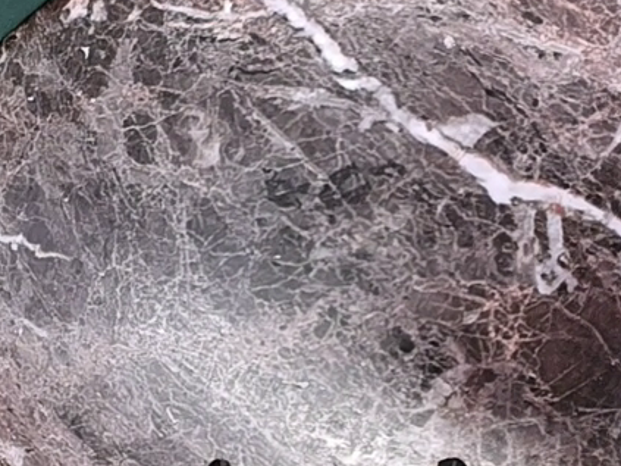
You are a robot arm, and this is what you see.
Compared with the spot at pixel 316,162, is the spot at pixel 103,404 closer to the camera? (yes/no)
No.
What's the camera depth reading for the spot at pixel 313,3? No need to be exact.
Roughly 137 mm.
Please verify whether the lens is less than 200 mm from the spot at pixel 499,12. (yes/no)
Yes.
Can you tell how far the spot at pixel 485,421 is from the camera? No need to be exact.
Roughly 122 mm.
